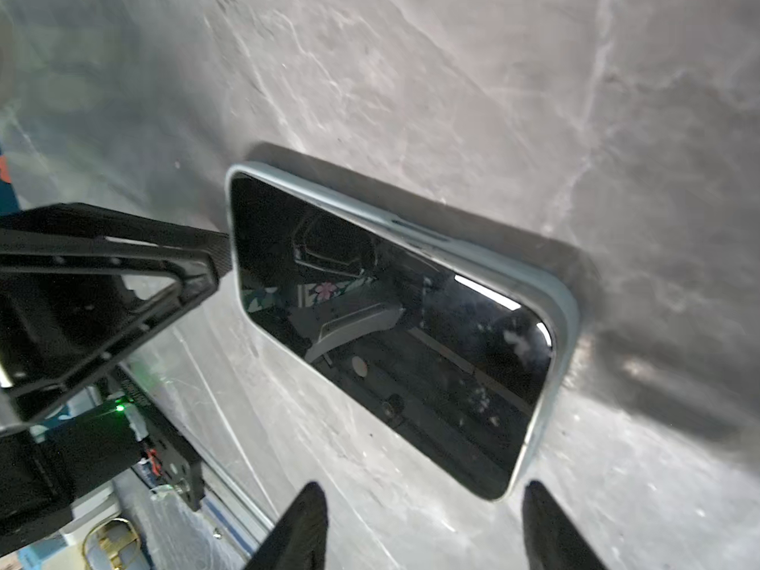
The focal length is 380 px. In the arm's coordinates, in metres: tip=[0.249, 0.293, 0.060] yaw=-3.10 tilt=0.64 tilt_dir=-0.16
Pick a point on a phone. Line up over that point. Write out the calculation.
Phone: pixel (442, 330)
Where the gripper would land: (413, 502)
Error right in the image ≈ -0.016 m (as if seen from straight overhead; perspective puts the point's pixel right of the landing spot)
Error up in the image ≈ 0.024 m
Image right, in the arm's axes = (cos(yaw), sin(yaw)) = (cos(-3.10), sin(-3.10)) = (-0.999, -0.042)
Image up, in the arm's axes = (-sin(yaw), cos(yaw)) = (0.042, -0.999)
Move = error right × image right + error up × image up = -0.016 × (-0.999, -0.042) + 0.024 × (0.042, -0.999) = (0.017, -0.023) m
New position = tip + move = (0.249, 0.293) + (0.017, -0.023) = (0.266, 0.270) m
Length of the move = √(0.017² + (-0.023)²) = 0.029 m
Lined up before the move (within 0.02 m)? 0.029 ≥ 0.02, so no
